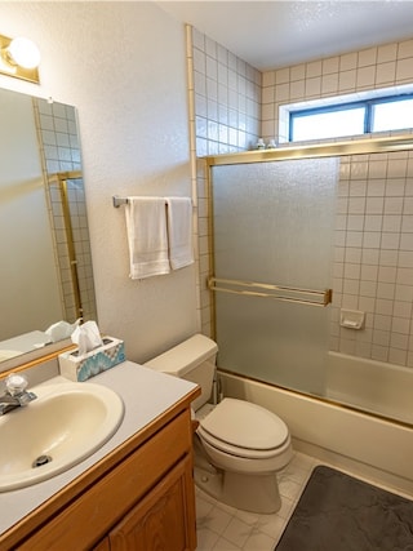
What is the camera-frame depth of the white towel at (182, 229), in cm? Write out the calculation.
Edge pixels: (178, 197), (182, 268)
True span parallel to the image plane ≈ 38.6 cm
Apparent span = √((182 − 178)² + (268 − 197)²) = 71 px
Focal length ≈ 330 px
Distance = focal length × true span ÷ apparent span = 330 × 38.6 ÷ 71 = 179.4 cm
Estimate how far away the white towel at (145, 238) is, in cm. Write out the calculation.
Edge pixels: (145, 196), (150, 277)
True span parallel to the image plane ≈ 39.5 cm
Apparent span = √((150 − 145)² + (277 − 196)²) = 81 px
Distance = focal length × true span ÷ apparent span = 330 × 39.5 ÷ 81 = 160.9 cm
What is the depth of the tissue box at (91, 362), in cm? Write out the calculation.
Edge pixels: (59, 372), (125, 346)
True span parallel to the image plane ≈ 27.9 cm
Apparent span = √((125 − 59)² + (372 − 346)²) = 71 px
Distance = focal length × true span ÷ apparent span = 330 × 27.9 ÷ 71 = 129.7 cm
